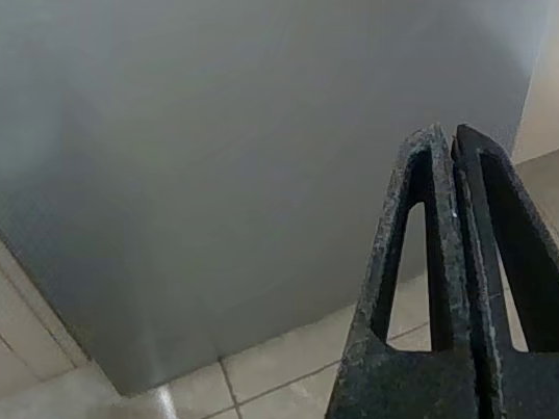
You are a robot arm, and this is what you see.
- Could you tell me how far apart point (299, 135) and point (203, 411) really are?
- 517 millimetres
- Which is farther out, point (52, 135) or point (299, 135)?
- point (299, 135)
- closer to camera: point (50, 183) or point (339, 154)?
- point (50, 183)
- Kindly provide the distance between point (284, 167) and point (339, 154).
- 60 millimetres
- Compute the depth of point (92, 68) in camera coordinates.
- 516 millimetres
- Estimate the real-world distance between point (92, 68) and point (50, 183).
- 120 millimetres
